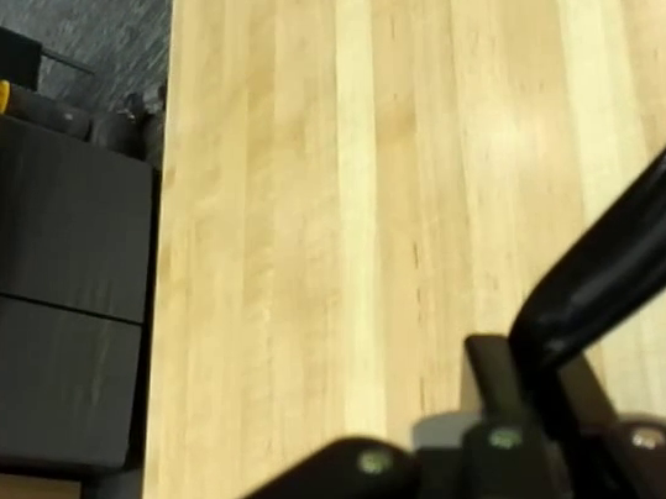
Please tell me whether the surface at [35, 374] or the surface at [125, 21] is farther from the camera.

surface at [125, 21]

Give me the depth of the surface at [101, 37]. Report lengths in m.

3.64

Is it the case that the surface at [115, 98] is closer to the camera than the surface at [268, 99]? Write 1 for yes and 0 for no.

0

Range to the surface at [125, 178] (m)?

2.86

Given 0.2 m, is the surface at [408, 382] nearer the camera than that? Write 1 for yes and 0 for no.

0

